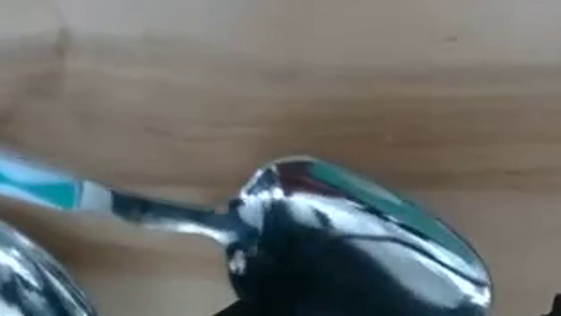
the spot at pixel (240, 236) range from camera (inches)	4.6
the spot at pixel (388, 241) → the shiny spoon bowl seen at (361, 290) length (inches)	0.4
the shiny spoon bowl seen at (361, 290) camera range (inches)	4.3
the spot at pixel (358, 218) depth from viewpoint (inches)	4.4
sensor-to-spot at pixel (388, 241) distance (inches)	4.3
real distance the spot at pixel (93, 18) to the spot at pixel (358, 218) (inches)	2.5
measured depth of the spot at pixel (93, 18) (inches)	4.7
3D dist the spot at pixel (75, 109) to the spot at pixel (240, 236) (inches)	1.6
